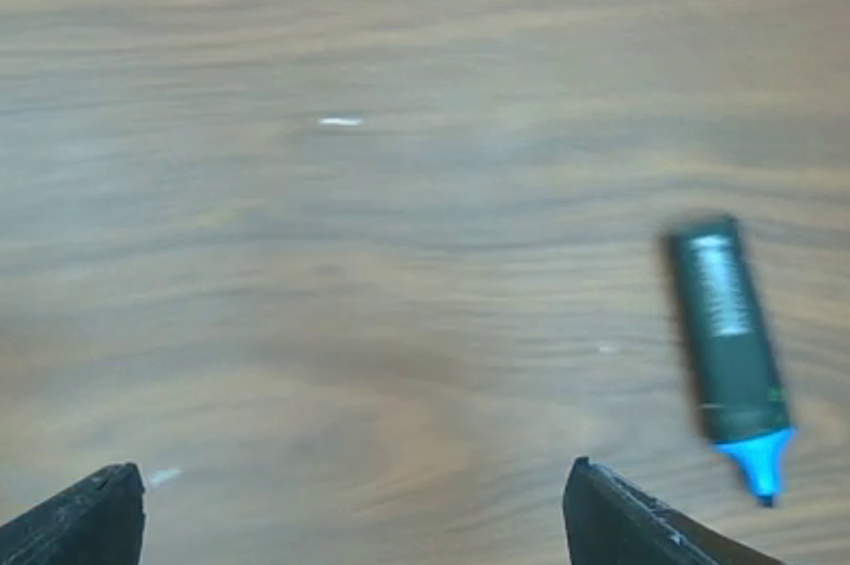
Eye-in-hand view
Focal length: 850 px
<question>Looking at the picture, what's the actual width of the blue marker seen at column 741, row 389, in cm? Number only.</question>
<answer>2.5</answer>
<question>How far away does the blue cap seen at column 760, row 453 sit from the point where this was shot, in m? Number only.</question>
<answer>0.280</answer>
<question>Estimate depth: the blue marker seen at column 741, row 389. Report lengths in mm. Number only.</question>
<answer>275</answer>
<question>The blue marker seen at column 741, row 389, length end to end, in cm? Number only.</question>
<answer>9.9</answer>
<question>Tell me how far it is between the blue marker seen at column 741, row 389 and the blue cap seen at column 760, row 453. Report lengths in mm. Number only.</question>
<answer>24</answer>
